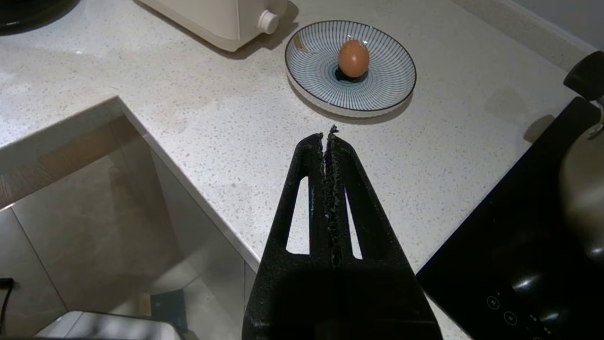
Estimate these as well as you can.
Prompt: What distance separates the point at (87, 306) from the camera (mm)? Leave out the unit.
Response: 1074

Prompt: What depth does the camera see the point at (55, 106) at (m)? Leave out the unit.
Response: 0.422

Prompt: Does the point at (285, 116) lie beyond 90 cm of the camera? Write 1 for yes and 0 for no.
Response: 0

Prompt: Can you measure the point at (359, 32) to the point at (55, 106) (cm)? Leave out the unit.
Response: 42.2

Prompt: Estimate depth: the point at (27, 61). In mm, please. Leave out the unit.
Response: 453

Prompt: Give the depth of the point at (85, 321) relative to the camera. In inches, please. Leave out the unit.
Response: 32.2

